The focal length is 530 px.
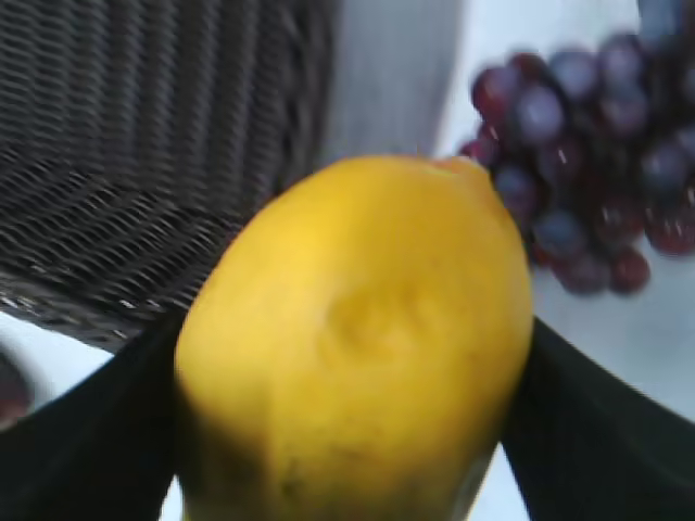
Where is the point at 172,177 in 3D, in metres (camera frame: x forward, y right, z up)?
(0.289, -0.096, 0.034)

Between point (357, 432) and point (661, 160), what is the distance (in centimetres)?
16.3

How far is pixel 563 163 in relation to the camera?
0.203m

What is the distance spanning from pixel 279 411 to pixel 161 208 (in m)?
0.231

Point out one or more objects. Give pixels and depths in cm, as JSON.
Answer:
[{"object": "mango", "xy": [358, 338], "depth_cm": 7.7}]

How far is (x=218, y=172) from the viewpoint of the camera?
281 mm

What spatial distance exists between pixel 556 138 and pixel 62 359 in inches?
12.14

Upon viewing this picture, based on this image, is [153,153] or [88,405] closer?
[88,405]

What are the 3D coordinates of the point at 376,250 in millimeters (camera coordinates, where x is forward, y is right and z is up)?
(80, 4, -1)

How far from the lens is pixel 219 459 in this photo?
85 mm

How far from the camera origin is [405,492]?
8.0 cm

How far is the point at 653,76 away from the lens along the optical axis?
191 mm

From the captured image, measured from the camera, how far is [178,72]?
0.883 feet

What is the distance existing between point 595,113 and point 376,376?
0.164m

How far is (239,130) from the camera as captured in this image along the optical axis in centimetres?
27.1

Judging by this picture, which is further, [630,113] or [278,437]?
[630,113]

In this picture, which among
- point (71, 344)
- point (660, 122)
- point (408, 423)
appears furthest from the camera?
point (71, 344)

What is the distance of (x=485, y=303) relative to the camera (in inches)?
3.35
